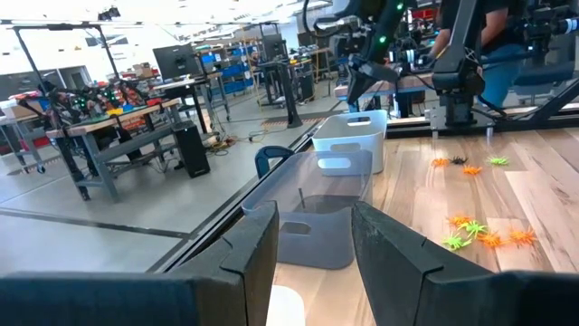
sideways move needed to align with the green spider at (453, 241)? Answer: right 0.184 m
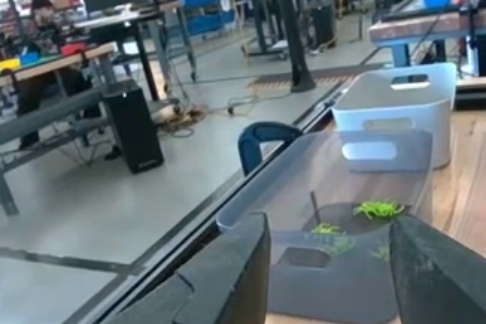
sideways move needed to align with the green spider at (374, 209)? Answer: right 0.072 m
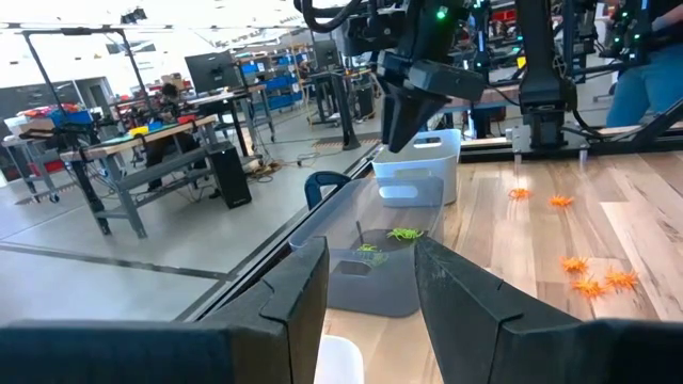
sideways move needed to align with the green spider at (407, 233)? Answer: right 0.077 m
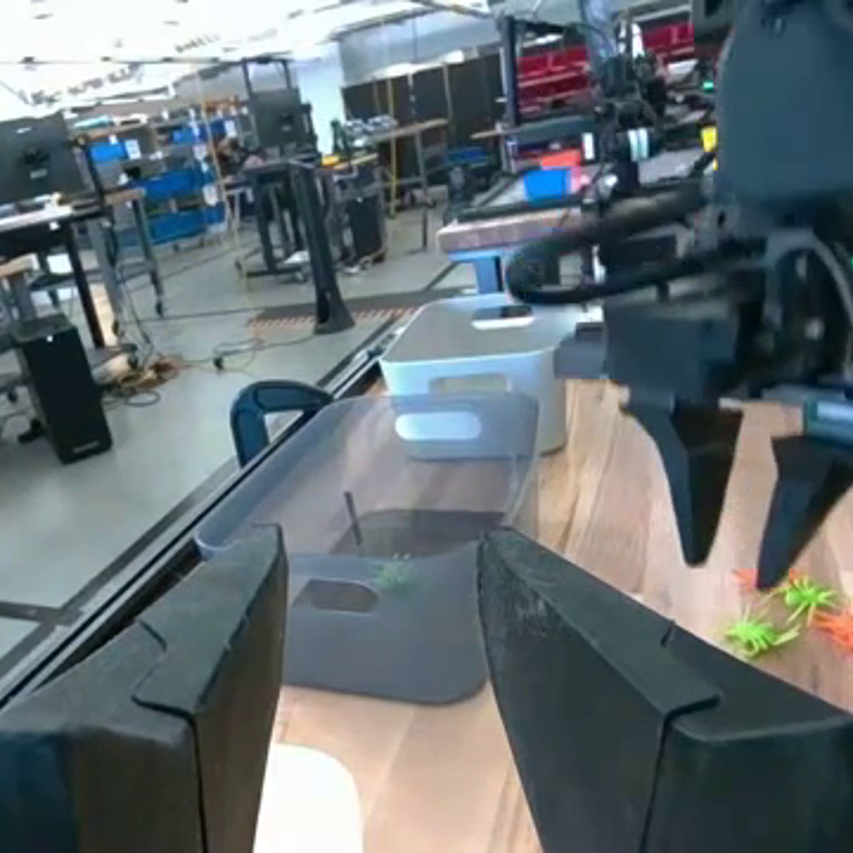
sideways move needed to align with the green spider at (754, 638)? Answer: right 0.186 m
